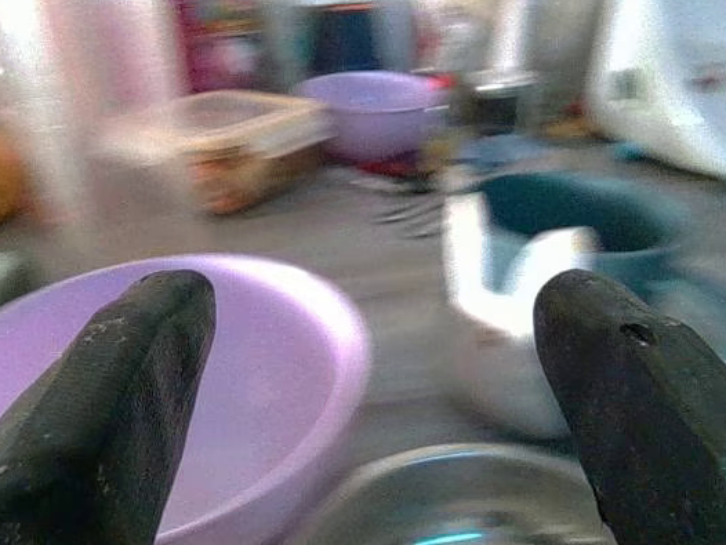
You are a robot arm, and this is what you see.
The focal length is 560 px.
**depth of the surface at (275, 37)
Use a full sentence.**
The depth of the surface at (275, 37) is 61 centimeters.

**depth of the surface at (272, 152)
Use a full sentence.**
The depth of the surface at (272, 152) is 40 centimeters.

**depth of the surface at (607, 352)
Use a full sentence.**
The depth of the surface at (607, 352) is 8 centimeters.

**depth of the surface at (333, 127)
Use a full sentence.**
The depth of the surface at (333, 127) is 50 centimeters.

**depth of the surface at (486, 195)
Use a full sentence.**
The depth of the surface at (486, 195) is 23 centimeters.

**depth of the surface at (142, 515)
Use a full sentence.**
The depth of the surface at (142, 515) is 7 centimeters.

